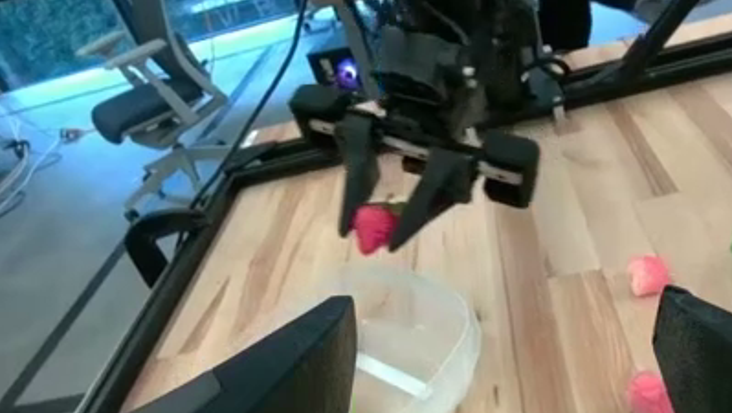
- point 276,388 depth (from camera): 7.3 cm
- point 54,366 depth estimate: 211.7 cm
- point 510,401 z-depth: 37.7 cm
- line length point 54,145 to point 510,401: 441.9 cm
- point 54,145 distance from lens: 421.7 cm
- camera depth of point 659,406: 31.9 cm
